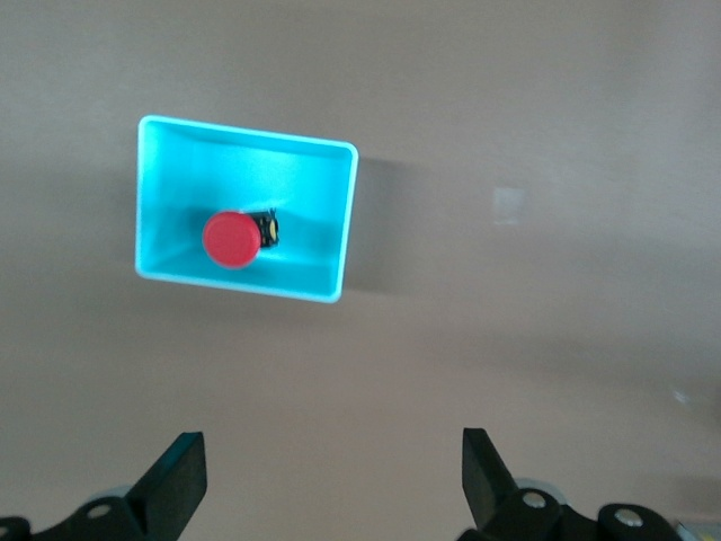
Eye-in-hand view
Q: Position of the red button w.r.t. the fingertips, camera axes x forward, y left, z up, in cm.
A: (12.3, 7.7, 9.0)
